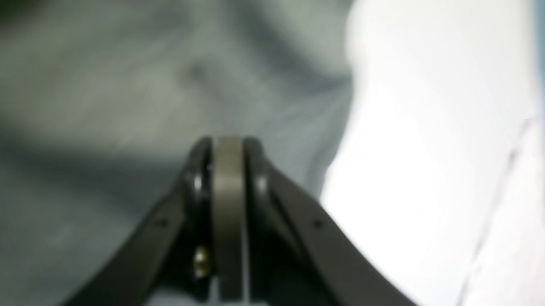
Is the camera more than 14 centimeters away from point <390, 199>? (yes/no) yes
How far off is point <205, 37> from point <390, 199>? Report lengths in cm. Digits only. 23.0
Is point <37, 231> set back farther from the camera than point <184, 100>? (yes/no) no
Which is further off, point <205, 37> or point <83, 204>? point <205, 37>
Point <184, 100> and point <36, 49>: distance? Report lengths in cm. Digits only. 6.2
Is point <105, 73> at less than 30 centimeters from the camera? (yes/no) yes
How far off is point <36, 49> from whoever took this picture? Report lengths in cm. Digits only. 12.9
